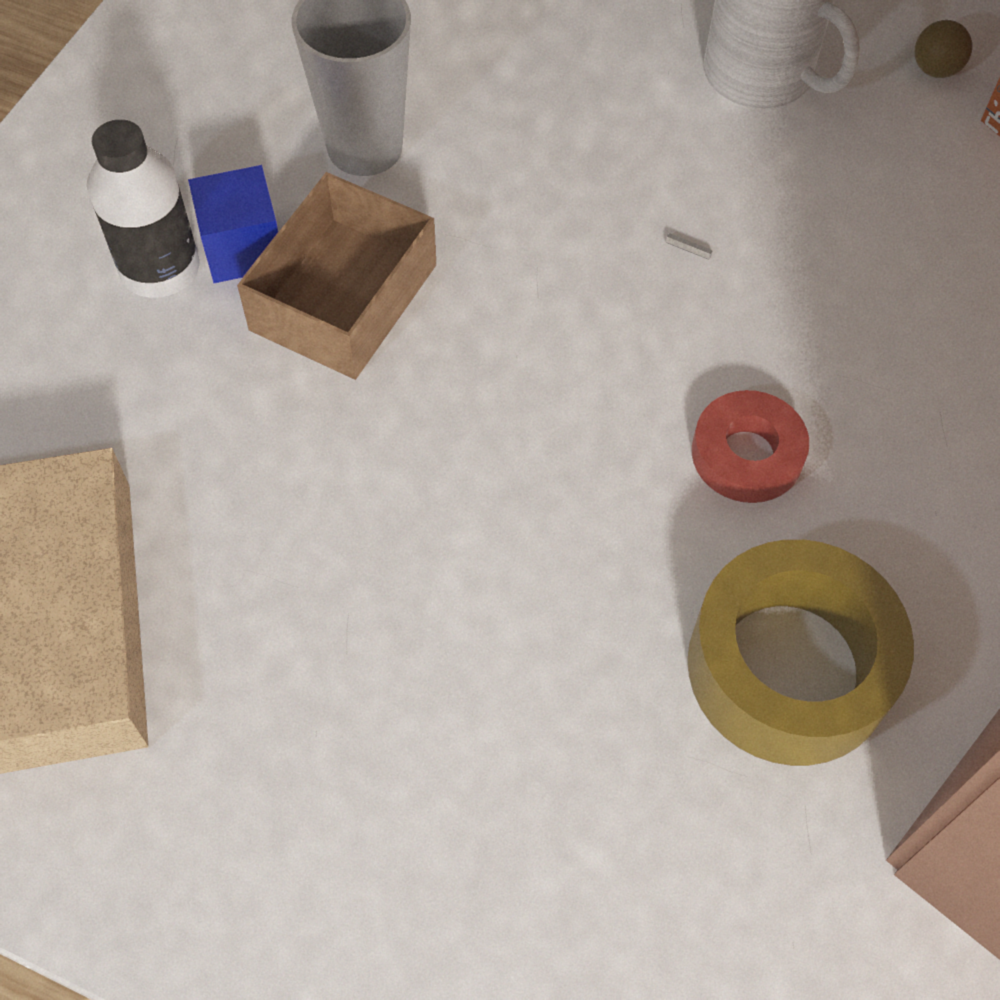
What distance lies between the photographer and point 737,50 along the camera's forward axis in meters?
0.943

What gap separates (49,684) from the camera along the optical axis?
2.344 feet

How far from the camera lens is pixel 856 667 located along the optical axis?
2.530 ft

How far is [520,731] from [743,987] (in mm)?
175

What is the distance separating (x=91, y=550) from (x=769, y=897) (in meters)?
0.409

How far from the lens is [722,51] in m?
0.955

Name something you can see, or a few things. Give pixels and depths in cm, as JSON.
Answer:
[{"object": "cup", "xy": [356, 86], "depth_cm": 85.9}]

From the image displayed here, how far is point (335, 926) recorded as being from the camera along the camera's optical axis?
2.302ft

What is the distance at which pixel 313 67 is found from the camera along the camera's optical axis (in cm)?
85.6

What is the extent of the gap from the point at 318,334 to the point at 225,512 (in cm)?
12.3

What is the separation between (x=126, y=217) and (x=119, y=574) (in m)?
0.225

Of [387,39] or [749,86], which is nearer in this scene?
[387,39]

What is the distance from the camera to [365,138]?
0.907m

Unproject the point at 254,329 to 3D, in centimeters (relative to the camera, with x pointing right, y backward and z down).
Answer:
(-15.7, -87.5, -10.9)

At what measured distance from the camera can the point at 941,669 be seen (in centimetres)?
77.3

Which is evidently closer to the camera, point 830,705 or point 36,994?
point 830,705

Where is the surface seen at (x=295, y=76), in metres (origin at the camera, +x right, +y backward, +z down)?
(-0.148, -0.989, -0.306)

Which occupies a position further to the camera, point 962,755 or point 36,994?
point 36,994
